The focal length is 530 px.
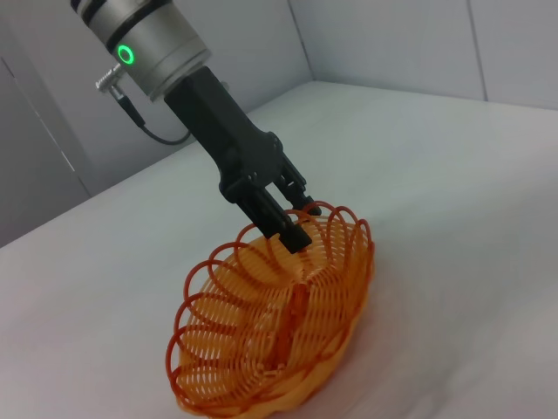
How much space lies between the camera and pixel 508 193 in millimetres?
437

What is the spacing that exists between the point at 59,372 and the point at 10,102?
558 mm

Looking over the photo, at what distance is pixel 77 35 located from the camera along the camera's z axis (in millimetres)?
789

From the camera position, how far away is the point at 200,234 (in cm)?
59.1

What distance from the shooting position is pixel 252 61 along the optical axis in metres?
0.91

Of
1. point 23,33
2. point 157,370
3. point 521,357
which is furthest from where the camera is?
point 23,33

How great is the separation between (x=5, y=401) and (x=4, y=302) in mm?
199

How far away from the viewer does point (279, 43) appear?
3.024 feet

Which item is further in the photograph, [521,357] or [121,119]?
[121,119]

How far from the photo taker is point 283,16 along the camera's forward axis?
910 millimetres

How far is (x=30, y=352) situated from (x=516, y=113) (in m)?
0.54

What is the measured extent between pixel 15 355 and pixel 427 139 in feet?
1.55

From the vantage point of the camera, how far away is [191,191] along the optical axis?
715 mm

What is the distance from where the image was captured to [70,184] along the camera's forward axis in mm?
933

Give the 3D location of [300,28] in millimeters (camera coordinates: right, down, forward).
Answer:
(26, -310, 902)

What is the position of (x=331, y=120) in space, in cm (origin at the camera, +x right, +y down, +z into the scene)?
(6.6, -12.7, 74.1)

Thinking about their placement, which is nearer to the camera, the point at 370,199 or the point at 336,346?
the point at 336,346

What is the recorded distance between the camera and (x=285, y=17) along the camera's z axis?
91.2 centimetres

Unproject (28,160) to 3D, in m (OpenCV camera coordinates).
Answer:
(-0.430, -0.085, 0.894)

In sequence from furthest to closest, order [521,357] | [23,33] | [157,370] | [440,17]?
[23,33] > [440,17] > [157,370] > [521,357]

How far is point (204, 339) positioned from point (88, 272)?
0.999 ft

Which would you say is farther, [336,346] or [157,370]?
[157,370]

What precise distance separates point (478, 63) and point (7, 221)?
0.78m
